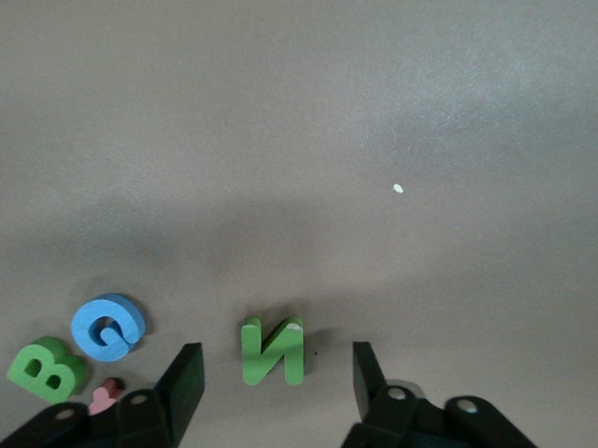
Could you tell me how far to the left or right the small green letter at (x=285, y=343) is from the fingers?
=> Right: 0.3 centimeters
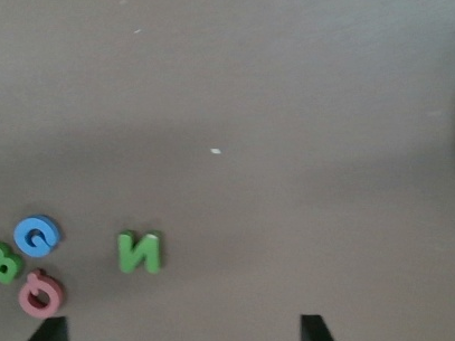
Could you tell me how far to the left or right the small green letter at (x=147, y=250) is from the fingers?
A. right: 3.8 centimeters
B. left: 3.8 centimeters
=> B
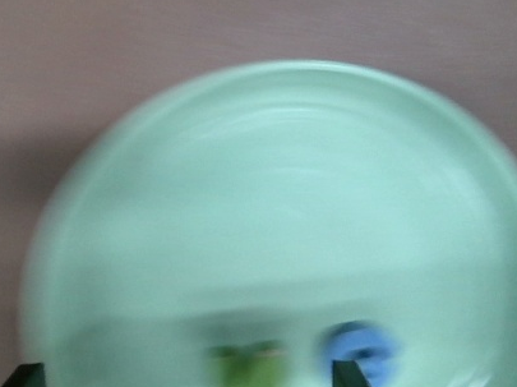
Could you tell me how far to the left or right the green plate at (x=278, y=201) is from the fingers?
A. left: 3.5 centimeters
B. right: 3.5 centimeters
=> B
